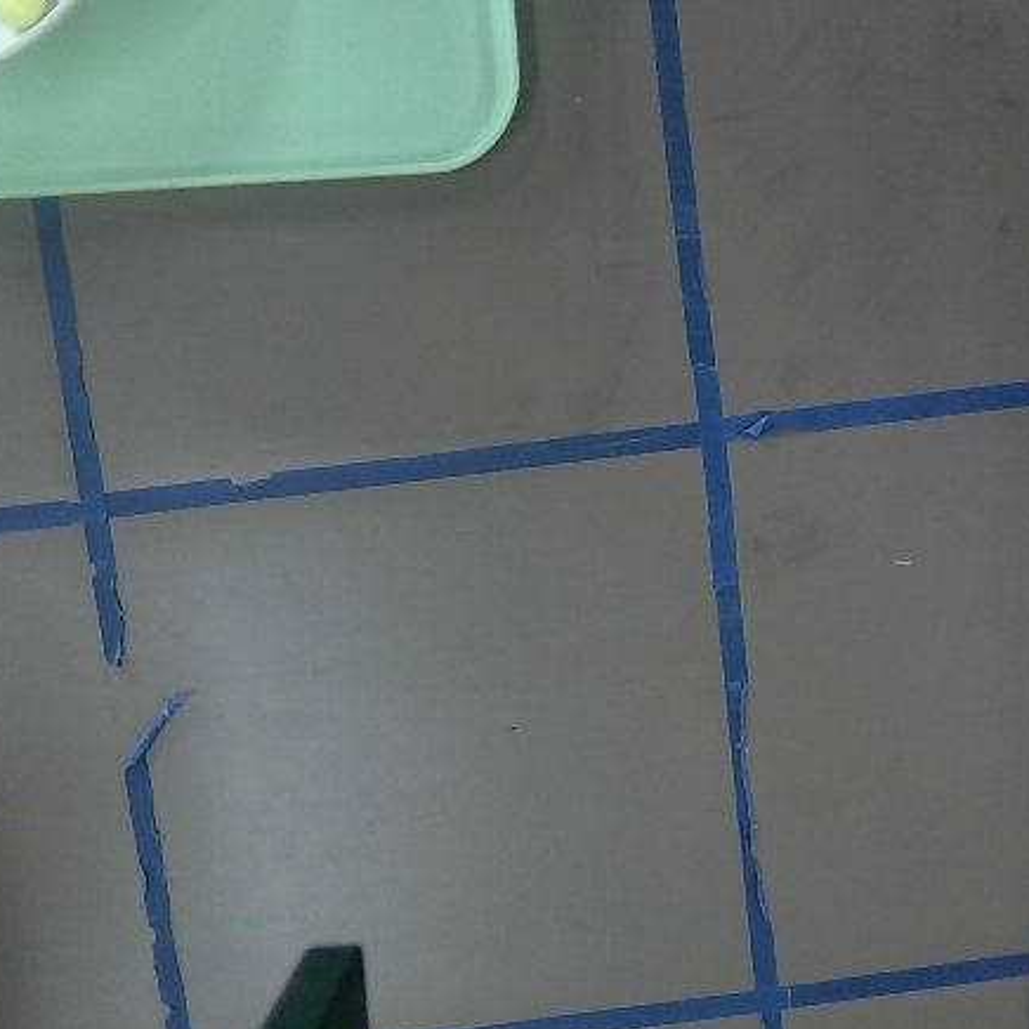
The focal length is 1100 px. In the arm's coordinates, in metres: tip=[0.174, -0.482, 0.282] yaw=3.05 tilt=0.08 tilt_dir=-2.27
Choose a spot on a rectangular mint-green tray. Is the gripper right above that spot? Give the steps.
Rectangular mint-green tray: at (147, 93)
Spot straight below the gripper: (614, 688)
Offset right in the image: about -0.170 m
Offset up in the image: about 0.232 m
Image right, in the arm's axes = (cos(yaw), sin(yaw)) = (cos(3.05), sin(3.05)) = (-0.996, 0.091)
Image up, in the arm's axes = (-sin(yaw), cos(yaw)) = (-0.091, -0.996)
Move = offset right * image right + offset up * image up = -0.170 * (-0.996, 0.091) + 0.232 * (-0.091, -0.996) = (0.148, -0.247) m
Goal = tip + move = (0.174, -0.482) + (0.148, -0.247) = (0.322, -0.729) m
Distance to move = sqrt(0.148^2 + (-0.247)^2) = 0.288 m
Lined up (within 0.02 m)? 0.288 >= 0.02, so no
